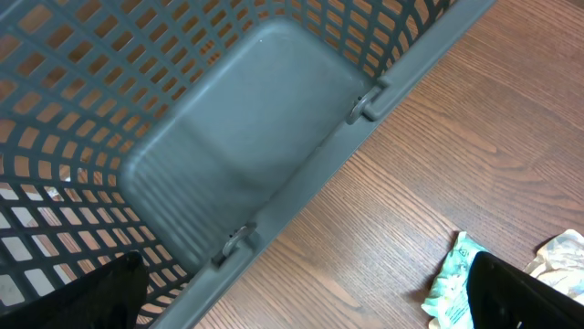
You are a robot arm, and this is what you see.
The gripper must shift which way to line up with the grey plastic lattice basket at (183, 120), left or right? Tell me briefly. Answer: From what I can see, left.
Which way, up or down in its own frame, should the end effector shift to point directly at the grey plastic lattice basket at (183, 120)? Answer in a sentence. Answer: Go down.
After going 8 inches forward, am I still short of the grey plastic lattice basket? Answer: Yep
